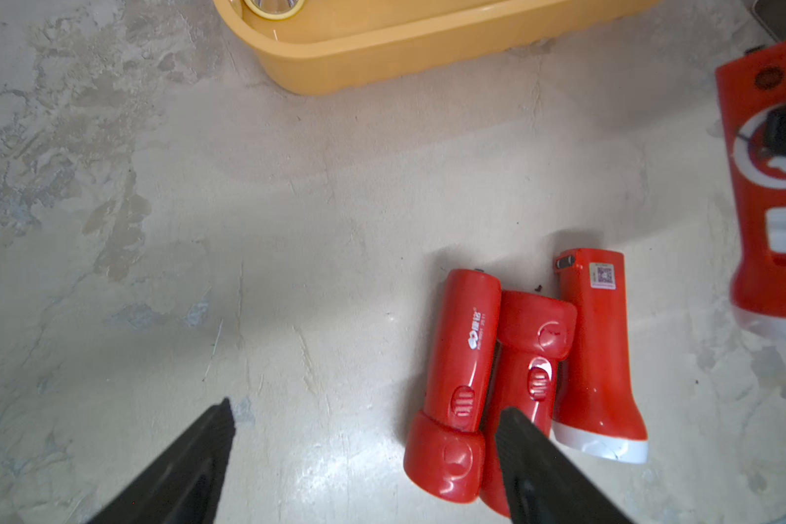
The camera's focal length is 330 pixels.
Operator: how far in front of the tool tip is the red flashlight @ (x=443, y=460), along the approach
Give it in centimetres. Just the number.
Robot: 4.8
Operator: You're looking through the wrist camera. How would you move to aim straight at the red flashlight @ (x=443, y=460)? Give it in centimetres. Just the number. Use signs: + is left and down.
Robot: (-4.1, 9.5)
Operator: From the tips of the fingers, how far is it to the yellow tray @ (x=453, y=17)? Give it in centimetres. Just the number.
Robot: 19.2
